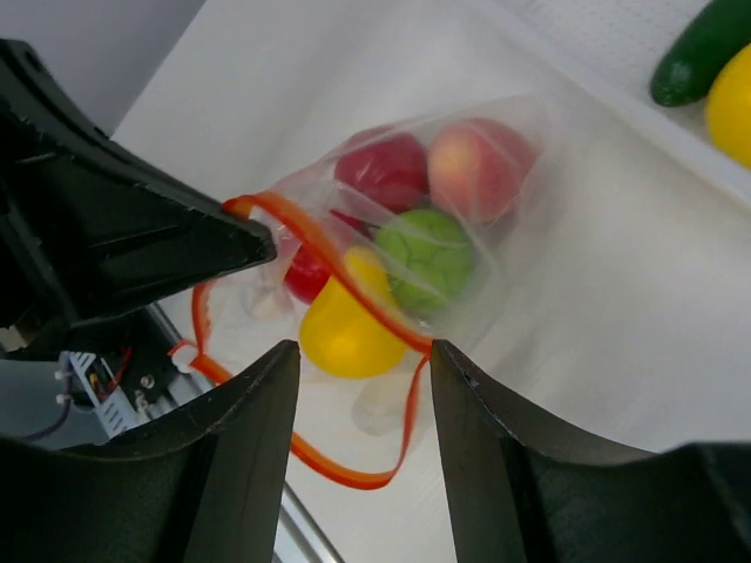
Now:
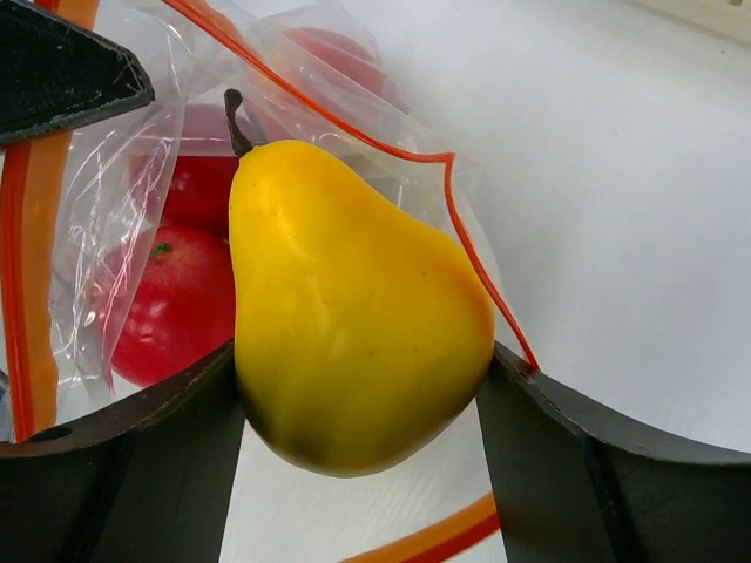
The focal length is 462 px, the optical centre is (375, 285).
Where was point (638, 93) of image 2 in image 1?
[648, 226]
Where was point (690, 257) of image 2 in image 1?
[650, 360]
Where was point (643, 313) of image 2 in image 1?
[606, 391]
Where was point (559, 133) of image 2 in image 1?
[582, 244]
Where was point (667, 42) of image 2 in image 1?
[681, 190]
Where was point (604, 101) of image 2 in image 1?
[622, 227]
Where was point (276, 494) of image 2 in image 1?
[340, 449]
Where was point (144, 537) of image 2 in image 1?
on the gripper
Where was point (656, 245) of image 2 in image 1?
[628, 346]
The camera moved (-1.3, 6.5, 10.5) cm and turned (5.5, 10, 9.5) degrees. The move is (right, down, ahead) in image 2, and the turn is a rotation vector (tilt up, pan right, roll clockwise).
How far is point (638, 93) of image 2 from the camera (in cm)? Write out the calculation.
In image 1: (648, 226)
Lens distortion: small
Without the rotation = (648, 226) rotated by (-5.5, -10, -9.5) degrees = (538, 240)
Disparity in y = 240 − 93 = 147 px
Pixels from centre = 240 − 285 = -45 px
Depth = (focal length × move down − pixels from centre × move ahead) / disparity = (462 × 6.5 − (-45) × 10.5) / 147 = (3003 − (-472.5)) / 147 = 3475.5 / 147 = 23.6 cm
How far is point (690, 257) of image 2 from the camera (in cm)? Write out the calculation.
In image 1: (650, 360)
Lens distortion: small
Without the rotation = (650, 360) rotated by (-5.5, -10, -9.5) degrees = (565, 361)
Disparity in x = 565 − 690 = -125 px
Pixels from centre = 565 − 375 = 190 px
Depth = (focal length × move right − pixels from centre × move ahead) / disparity = (462 × (-1.3) − 190 × 10.5) / (-125) = (-600.6 − 1995) / (-125) = -2595.6 / (-125) = 20.8 cm
